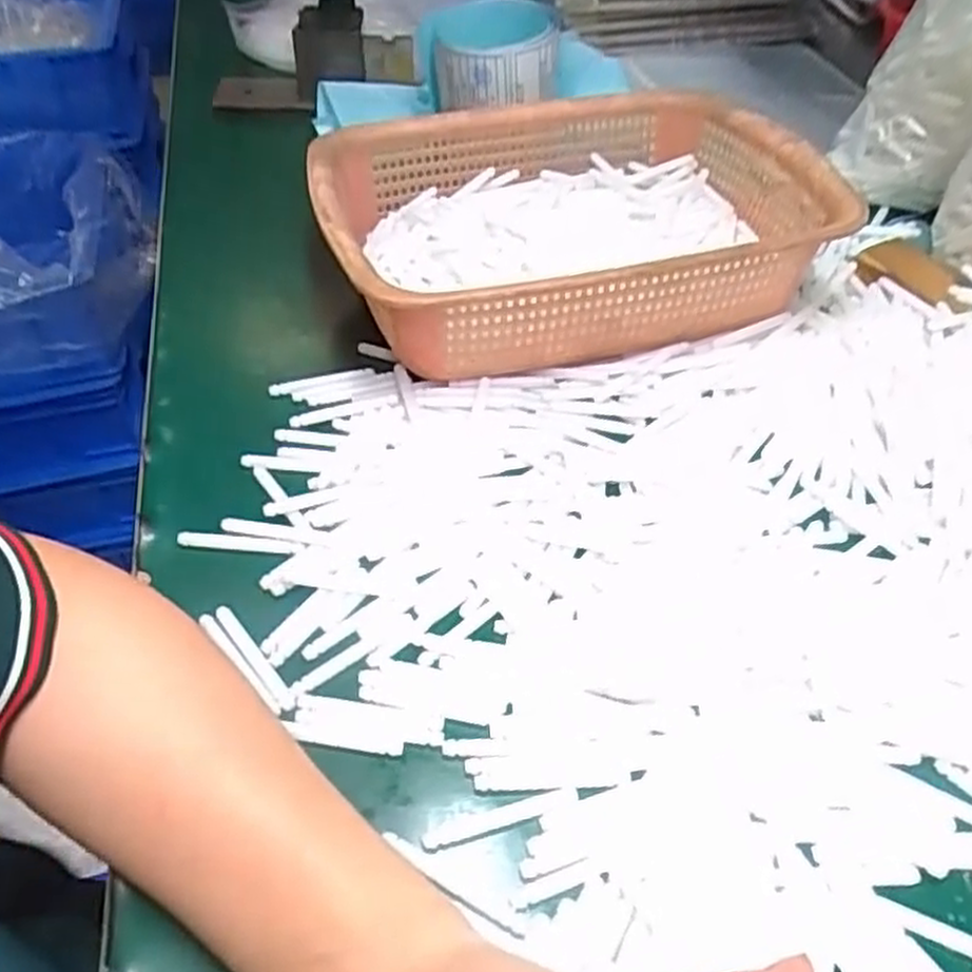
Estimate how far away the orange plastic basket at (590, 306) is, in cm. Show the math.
Edge pixels: (337, 264), (854, 190)
True size ≈ 31.9 cm
Size in the image = √((854 − 337)² + (264 − 190)²) = 522 px
Focal length ≈ 820 px
Distance from the camera = focal length × true size / size in the image = 820 × 31.9 / 522 = 50.1 cm
